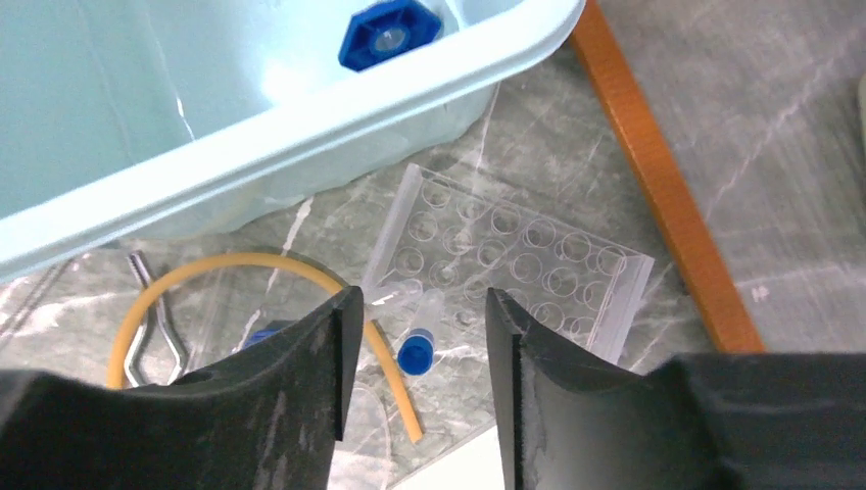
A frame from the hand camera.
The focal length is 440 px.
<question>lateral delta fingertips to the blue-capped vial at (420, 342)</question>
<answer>Probably 0.2 centimetres to the left.</answer>
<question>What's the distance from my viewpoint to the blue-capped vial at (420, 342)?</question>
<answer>Depth: 17.1 centimetres.</answer>
